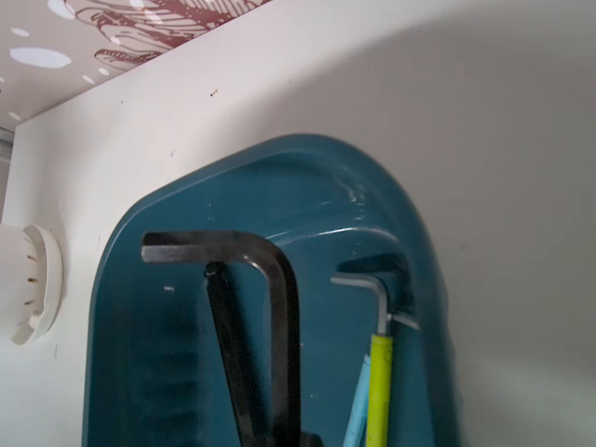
the spot at (177, 311) distance from viewpoint (centimeters) = 19.7
the spot at (347, 252) distance from viewpoint (centimeters) = 16.4
the spot at (173, 410) distance from viewpoint (centimeters) = 18.4
the spot at (96, 442) distance from viewpoint (centimeters) = 15.2
the spot at (454, 110) distance from viewpoint (centimeters) = 15.4
the spot at (253, 181) distance from viewpoint (centimeters) = 13.9
depth at the spot at (526, 178) (centimeters) = 13.5
